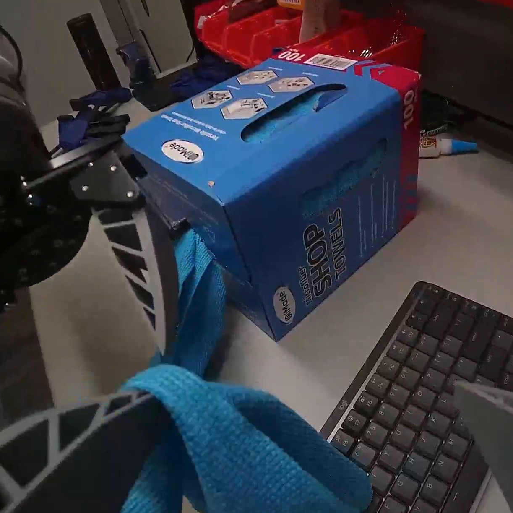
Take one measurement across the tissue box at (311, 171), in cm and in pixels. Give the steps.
True span ≈ 24.2 cm
Endpoints: (235, 76), (375, 251)
Span in pixels = √((375 - 235)² + (251 - 76)²) = 224 px
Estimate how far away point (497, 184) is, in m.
0.529
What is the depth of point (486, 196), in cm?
51.7
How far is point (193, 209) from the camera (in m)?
0.337
